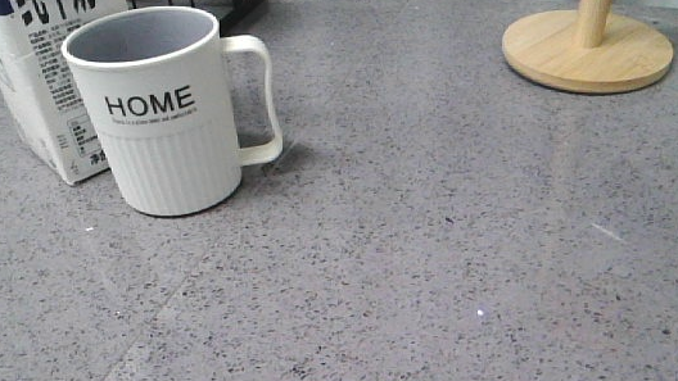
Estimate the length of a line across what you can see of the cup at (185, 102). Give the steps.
True size ~ 11.2 cm
Edges: (146, 8), (225, 197)
Size in the image = sqrt((225 - 146)**2 + (197 - 8)**2) = 205 px
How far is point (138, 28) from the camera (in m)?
0.358
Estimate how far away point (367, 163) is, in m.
0.401
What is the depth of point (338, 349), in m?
0.285
